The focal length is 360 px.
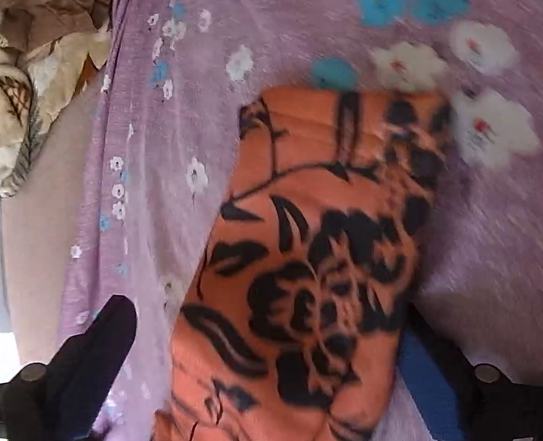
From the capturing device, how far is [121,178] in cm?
41.6

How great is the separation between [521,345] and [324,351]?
2.59 inches

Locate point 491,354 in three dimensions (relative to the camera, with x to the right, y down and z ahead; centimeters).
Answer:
(6.3, 3.9, 8.2)

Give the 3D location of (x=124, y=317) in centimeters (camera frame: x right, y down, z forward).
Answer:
(-4.6, 3.1, 10.3)

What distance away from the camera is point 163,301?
0.991 ft

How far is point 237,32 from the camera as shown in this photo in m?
0.194

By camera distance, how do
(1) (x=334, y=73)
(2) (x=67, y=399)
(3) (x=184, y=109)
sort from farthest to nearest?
1. (3) (x=184, y=109)
2. (1) (x=334, y=73)
3. (2) (x=67, y=399)

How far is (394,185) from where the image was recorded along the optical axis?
102 mm

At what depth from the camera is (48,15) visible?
36.4cm

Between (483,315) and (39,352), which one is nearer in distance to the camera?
(483,315)

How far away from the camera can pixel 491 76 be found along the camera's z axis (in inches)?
3.20

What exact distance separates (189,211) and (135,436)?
16.40 inches

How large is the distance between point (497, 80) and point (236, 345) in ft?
0.418

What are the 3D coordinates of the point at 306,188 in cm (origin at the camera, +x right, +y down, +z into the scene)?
(1.3, -1.2, 12.7)

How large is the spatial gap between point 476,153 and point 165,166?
248mm

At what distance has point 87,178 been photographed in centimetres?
45.1

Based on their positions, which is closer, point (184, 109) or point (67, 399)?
point (67, 399)

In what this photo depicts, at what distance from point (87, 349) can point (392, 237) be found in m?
0.091

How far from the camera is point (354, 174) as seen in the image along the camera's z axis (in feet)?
0.372

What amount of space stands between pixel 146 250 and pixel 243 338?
9.28 inches

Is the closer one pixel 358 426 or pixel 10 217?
pixel 358 426

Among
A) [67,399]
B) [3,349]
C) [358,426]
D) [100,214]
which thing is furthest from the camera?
[3,349]

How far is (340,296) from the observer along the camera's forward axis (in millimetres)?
114
